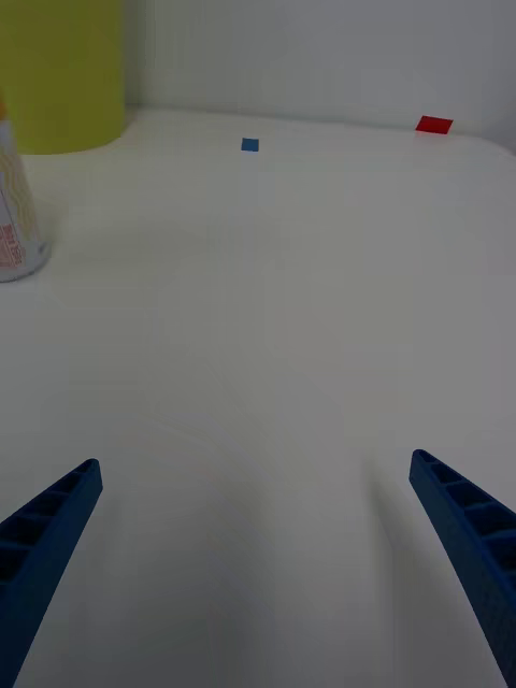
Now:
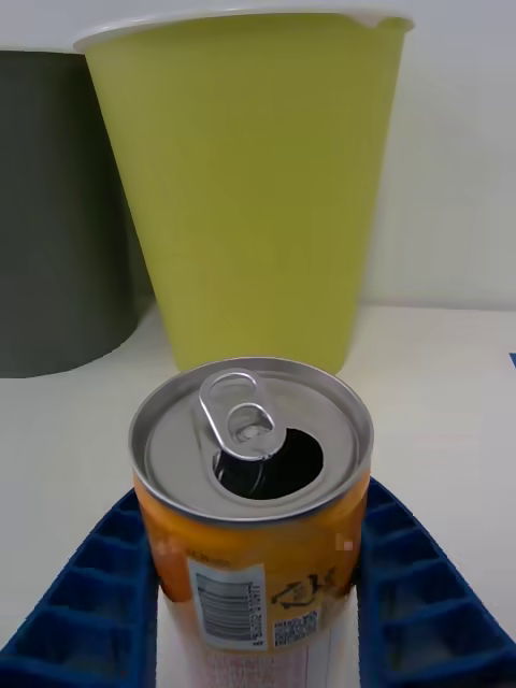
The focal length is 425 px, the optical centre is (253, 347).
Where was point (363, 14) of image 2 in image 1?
out of view
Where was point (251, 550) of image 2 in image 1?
out of view
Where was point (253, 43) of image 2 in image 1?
out of view
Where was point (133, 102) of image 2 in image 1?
out of view
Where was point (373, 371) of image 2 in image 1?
[137, 144]
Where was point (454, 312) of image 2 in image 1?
[217, 115]
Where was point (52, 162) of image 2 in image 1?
out of view
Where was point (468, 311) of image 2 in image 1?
[228, 115]
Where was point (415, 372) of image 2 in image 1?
[168, 145]
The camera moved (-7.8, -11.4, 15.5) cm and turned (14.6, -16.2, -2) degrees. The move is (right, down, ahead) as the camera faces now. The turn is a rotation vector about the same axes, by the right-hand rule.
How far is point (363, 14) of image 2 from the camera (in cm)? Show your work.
Same point in image 1: out of view, so can't triangulate
Estimated depth ≈ 19.4 cm
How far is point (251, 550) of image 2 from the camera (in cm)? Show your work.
Same point in image 1: out of view, so can't triangulate
Estimated depth ≈ 8.3 cm
